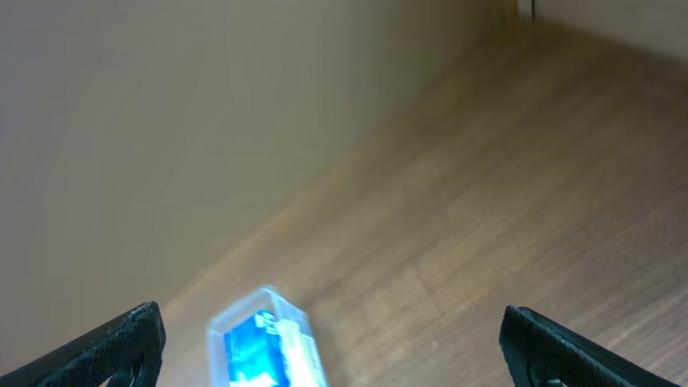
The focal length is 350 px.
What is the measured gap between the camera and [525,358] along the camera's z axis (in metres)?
0.085

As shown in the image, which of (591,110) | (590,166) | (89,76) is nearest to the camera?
(89,76)

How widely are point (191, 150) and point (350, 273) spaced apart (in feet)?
1.080

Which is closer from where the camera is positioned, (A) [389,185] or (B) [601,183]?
(B) [601,183]

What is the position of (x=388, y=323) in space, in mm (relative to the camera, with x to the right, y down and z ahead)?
(65, 190, 516)

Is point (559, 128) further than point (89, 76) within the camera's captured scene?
Yes

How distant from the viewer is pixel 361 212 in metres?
0.646

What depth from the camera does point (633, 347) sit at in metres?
0.377

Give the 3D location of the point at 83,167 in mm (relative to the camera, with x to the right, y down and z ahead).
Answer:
(-383, -37, 510)

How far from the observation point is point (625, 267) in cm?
41.5

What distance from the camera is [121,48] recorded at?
44.3cm

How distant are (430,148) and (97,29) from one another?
523 mm

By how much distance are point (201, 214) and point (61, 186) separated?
21.4 cm

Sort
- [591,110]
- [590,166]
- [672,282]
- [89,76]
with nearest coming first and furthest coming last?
1. [672,282]
2. [89,76]
3. [590,166]
4. [591,110]

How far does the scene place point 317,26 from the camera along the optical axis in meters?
0.538

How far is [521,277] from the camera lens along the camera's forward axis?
46.3 centimetres

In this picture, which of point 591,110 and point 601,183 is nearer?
point 601,183

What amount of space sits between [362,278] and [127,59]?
0.460 m

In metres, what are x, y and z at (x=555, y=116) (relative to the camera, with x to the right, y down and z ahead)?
(0.336, -0.122, 0.557)

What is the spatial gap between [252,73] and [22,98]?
288 mm

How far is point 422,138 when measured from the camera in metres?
0.665

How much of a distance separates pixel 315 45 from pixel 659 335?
569 mm

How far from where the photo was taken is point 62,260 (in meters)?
0.584
